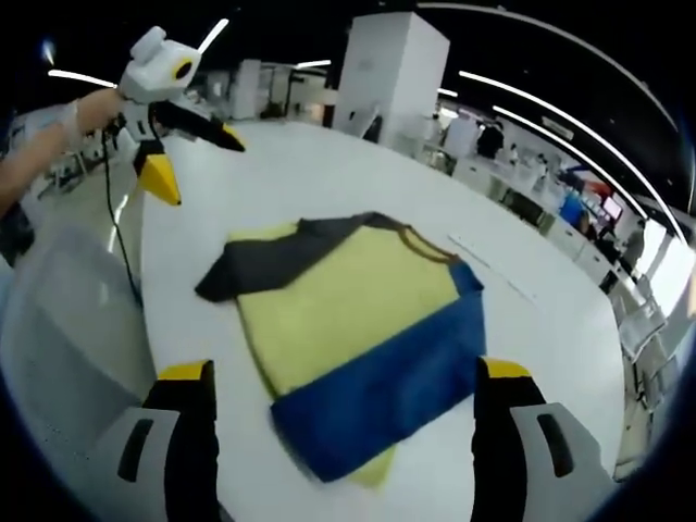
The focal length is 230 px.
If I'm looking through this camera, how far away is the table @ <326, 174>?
658mm

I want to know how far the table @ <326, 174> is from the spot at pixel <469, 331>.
572mm

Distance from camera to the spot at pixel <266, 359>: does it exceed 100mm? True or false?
true

